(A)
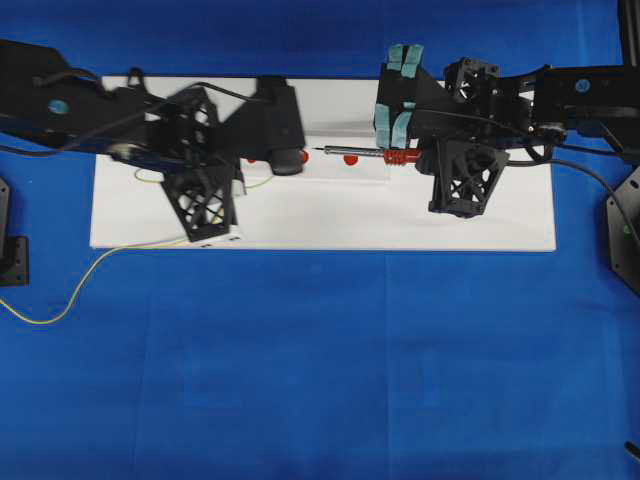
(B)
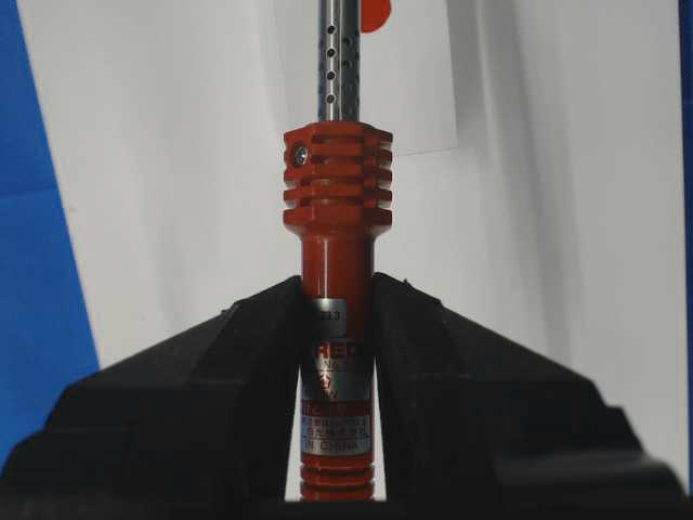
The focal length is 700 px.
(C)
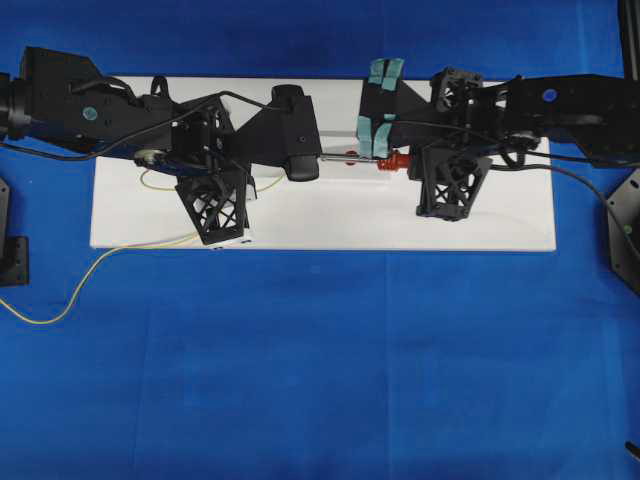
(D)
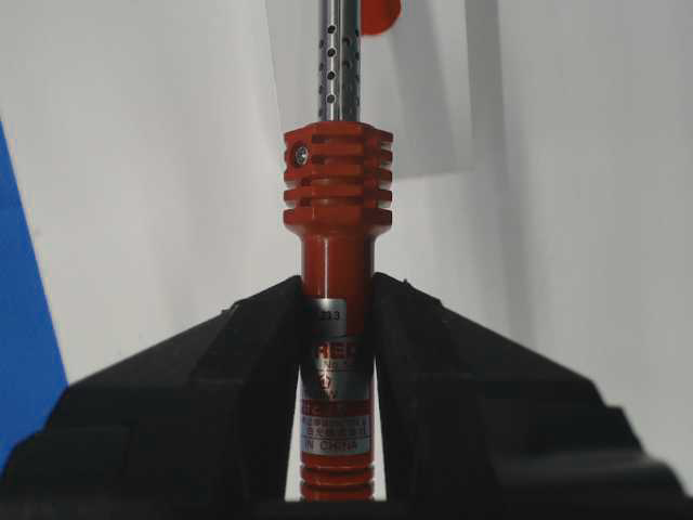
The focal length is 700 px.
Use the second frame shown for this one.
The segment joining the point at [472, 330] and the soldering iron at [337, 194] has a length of 5 cm.
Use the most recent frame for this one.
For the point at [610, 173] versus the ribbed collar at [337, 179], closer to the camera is the ribbed collar at [337, 179].
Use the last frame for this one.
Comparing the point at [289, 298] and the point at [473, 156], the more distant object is the point at [473, 156].
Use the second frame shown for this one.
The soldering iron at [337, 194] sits 15 cm from the camera.
